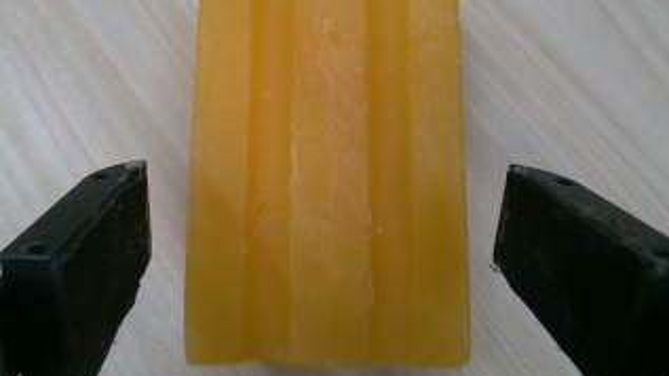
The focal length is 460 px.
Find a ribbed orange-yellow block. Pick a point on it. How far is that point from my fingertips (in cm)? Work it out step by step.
Where the fingertips would meet: at (313, 187), depth: about 11.2 cm
Ribbed orange-yellow block: at (326, 265), depth: about 11.3 cm
Forward = object depth - fingertip depth = 11.3 - 11.2 = 0.1 cm
Right of the fingertips: about 0.3 cm
Down from the fingertips: about 1.9 cm
Total distance = sqrt(forward^2 + right^2 + down^2) = sqrt(0.1^2 + 0.3^2 + 1.9^2) = 1.9 cm
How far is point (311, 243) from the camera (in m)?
0.113
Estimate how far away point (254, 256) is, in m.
0.114
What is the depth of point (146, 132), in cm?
14.6
